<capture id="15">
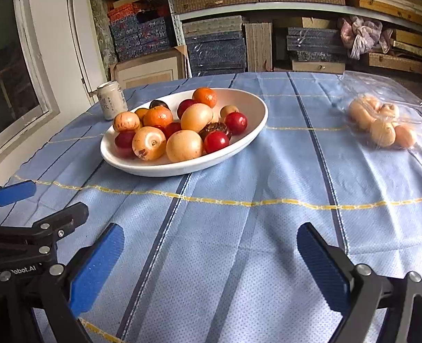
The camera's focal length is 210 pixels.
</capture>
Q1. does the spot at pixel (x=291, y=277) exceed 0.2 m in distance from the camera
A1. no

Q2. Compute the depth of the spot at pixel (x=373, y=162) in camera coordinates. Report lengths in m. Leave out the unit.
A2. 0.214

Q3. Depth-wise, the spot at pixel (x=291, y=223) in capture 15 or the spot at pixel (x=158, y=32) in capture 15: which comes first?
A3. spot at pixel (x=291, y=223) in capture 15

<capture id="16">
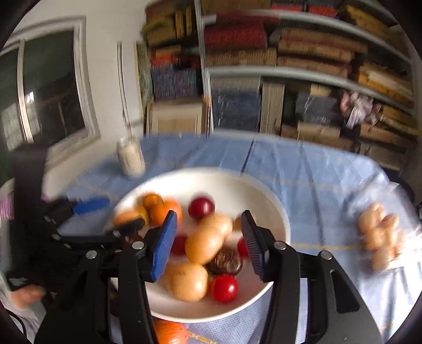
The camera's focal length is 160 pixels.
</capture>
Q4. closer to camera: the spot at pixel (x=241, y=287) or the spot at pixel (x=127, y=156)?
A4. spot at pixel (x=241, y=287)

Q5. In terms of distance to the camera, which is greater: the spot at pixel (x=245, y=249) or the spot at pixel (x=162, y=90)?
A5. spot at pixel (x=162, y=90)

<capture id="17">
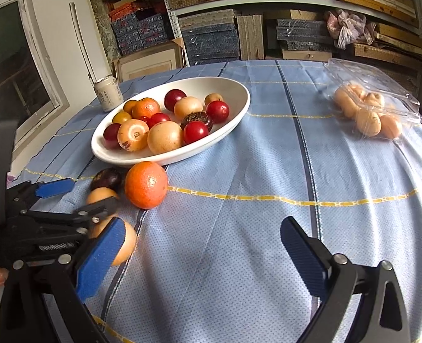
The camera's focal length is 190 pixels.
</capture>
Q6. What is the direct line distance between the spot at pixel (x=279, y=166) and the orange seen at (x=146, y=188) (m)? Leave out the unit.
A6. 0.138

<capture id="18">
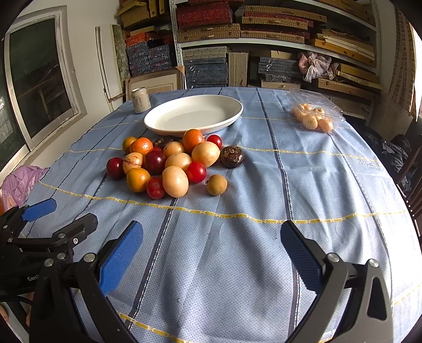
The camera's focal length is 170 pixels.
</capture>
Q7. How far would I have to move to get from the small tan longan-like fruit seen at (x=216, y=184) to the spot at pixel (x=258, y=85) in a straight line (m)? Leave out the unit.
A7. 1.405

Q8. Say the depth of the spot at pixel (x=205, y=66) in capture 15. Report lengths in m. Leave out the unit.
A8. 1.324

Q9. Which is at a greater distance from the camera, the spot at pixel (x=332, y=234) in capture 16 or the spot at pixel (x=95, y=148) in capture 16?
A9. spot at pixel (x=95, y=148) in capture 16

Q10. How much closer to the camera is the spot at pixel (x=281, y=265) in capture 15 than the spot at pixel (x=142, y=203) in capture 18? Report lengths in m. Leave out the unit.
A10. 0.088

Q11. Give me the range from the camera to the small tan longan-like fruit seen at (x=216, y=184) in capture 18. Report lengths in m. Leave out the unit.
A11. 0.227

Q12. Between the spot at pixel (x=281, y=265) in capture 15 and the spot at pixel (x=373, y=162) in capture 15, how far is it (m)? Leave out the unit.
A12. 0.186

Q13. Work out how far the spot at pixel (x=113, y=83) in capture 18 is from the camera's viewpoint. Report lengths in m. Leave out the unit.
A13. 1.311

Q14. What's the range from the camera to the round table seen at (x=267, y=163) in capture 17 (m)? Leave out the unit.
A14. 0.204

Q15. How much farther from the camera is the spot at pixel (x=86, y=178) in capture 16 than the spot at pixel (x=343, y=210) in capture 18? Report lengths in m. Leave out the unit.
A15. 0.220

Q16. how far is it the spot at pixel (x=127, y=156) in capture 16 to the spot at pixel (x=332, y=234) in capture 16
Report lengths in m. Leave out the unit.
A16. 0.449

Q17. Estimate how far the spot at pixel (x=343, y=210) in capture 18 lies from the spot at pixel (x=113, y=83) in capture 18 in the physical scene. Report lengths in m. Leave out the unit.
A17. 1.888

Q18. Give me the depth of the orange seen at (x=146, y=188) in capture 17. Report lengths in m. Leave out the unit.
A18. 0.165

